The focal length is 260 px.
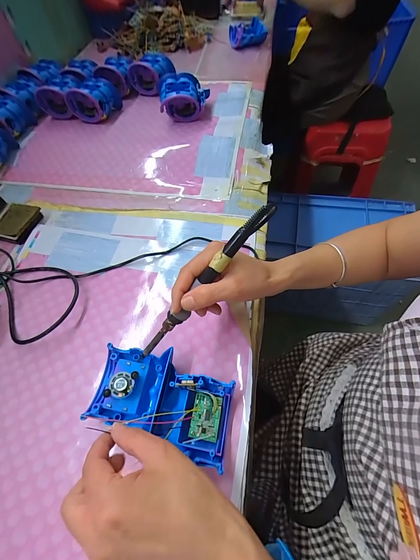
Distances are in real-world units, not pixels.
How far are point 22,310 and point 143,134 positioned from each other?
412 mm

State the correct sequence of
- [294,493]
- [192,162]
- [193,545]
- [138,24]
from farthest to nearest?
[138,24] > [192,162] > [294,493] > [193,545]

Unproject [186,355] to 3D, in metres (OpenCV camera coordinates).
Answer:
(-0.029, 0.096, 0.328)

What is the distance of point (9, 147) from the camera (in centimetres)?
53.6

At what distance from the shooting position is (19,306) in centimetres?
38.6

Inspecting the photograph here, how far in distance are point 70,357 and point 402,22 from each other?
1.65m

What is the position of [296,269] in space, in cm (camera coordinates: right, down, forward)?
(9.7, -1.1, 28.8)

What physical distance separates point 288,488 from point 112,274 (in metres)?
0.41

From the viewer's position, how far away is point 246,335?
32.7cm

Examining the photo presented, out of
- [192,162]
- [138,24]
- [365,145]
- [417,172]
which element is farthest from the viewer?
[417,172]

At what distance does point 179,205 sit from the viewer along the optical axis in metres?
0.47

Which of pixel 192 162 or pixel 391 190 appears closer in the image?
pixel 192 162

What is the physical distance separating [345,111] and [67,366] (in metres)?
1.19

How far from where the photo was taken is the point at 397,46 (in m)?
1.11

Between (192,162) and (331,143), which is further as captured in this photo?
(331,143)

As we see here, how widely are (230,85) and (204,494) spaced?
773 mm

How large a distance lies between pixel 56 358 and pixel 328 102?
1103 millimetres

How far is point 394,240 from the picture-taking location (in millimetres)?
331

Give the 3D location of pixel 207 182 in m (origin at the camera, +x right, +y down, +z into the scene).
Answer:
(-0.004, -0.184, 0.485)

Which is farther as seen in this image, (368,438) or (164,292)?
(164,292)

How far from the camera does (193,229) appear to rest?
42.8cm

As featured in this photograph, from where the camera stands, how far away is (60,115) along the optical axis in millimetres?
603

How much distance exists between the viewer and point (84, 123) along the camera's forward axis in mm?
588
